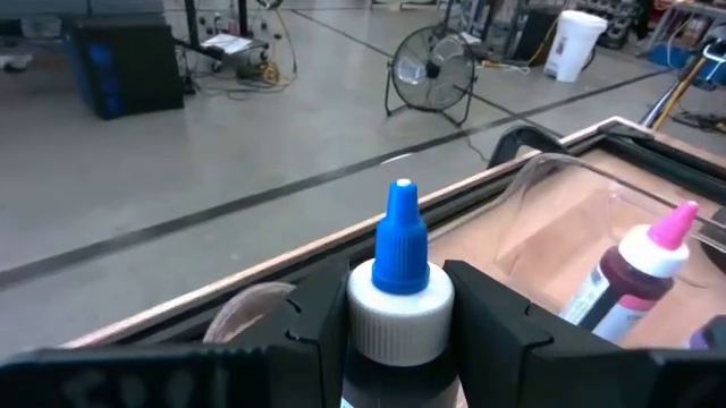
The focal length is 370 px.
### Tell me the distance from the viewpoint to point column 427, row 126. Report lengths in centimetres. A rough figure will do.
Around 252 cm.

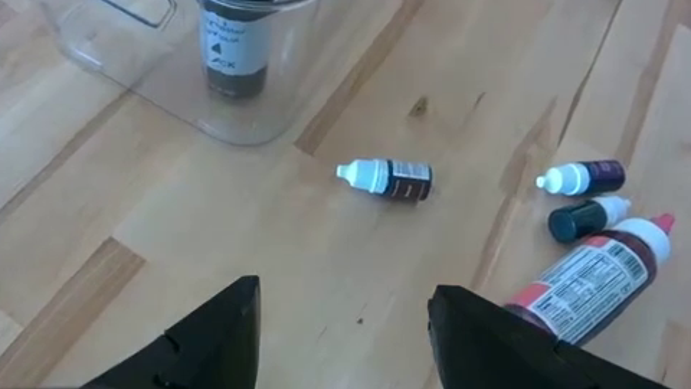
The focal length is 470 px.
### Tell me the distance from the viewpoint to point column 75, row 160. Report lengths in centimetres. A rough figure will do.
Around 23 cm.

